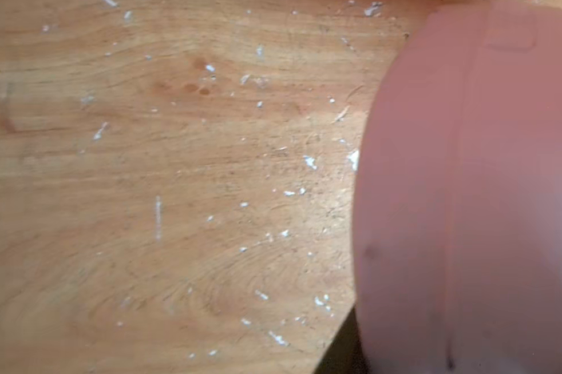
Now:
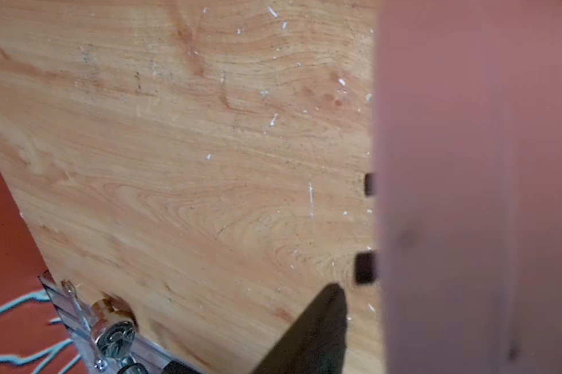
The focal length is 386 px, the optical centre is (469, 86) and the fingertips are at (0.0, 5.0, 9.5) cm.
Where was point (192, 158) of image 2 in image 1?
out of view
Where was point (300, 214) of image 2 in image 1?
[139, 243]
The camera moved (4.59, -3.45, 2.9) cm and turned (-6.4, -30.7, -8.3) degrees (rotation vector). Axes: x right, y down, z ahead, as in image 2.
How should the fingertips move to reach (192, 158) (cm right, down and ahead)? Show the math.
In image 1: out of view, so can't triangulate
Depth ≈ 22.9 cm
Right of the camera ≈ -16.5 cm
Down from the camera ≈ 4.0 cm
From the fingertips = (right, down, depth) − fingertips = (-16.5, 4.0, 22.9) − (0.0, 5.0, 9.5) = (-16.5, -1.0, 13.4) cm
Between the fingers? no
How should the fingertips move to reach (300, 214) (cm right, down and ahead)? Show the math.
In image 1: (139, 243)
Lens distortion: small
With the camera's turn undone = (139, 243) rotated by (6.4, 30.7, 8.3) degrees = (395, 141)
Shift in x = 395 − 300 = 95 px
Pixels from centre = 395 − 469 = -74 px
Depth = (focal length × move right − pixels from centre × move ahead) / shift = (386 × 4.59 − (-74) × 2.9) / 95 = (1771.74 − (-214.6)) / 95 = 1986.34 / 95 = 20.9 cm
Right of the camera ≈ -9.1 cm
Down from the camera ≈ 6.5 cm
From the fingertips = (right, down, depth) − fingertips = (-9.1, 6.5, 20.9) − (0.0, 5.0, 9.5) = (-9.1, 1.5, 11.4) cm
Between the fingers? no
